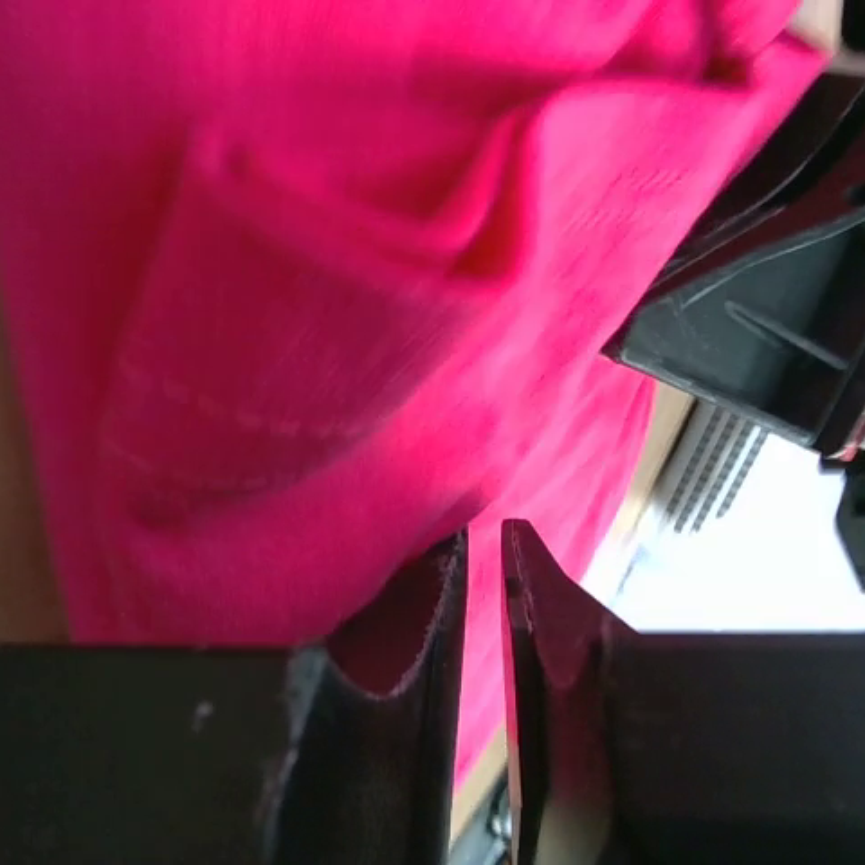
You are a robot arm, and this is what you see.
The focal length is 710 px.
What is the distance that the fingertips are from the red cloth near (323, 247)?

7.8 centimetres

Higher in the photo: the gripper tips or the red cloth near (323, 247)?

the red cloth near (323, 247)

